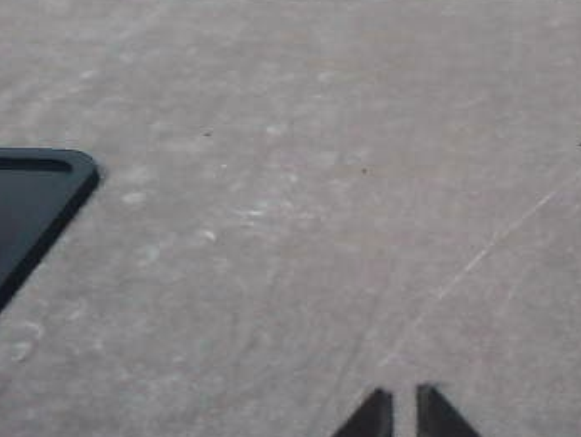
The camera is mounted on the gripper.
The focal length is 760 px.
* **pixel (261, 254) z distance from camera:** 36.6 cm
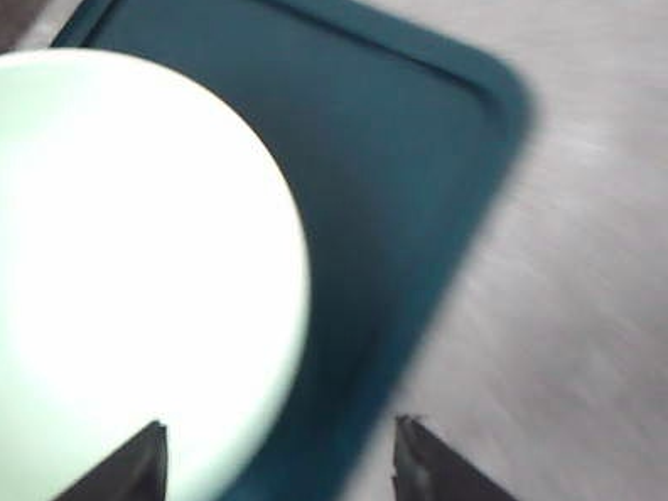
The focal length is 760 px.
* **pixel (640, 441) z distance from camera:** 22.6 cm
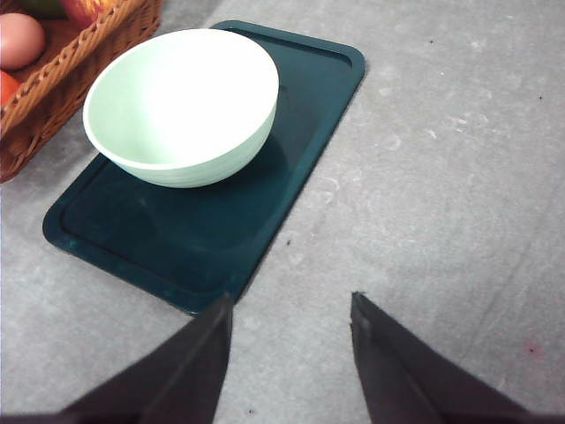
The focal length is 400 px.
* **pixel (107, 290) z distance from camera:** 27.1 cm
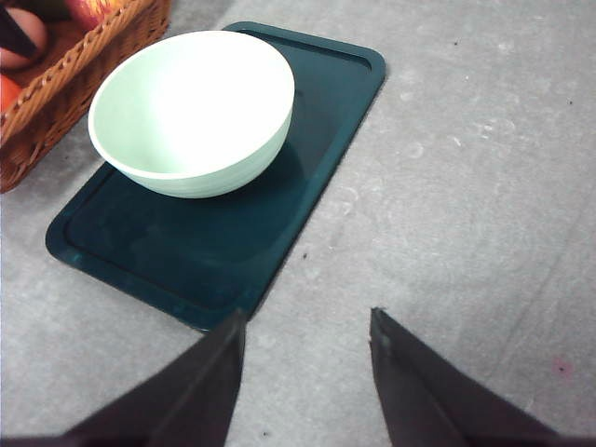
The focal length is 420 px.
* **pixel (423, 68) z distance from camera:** 35.8 cm
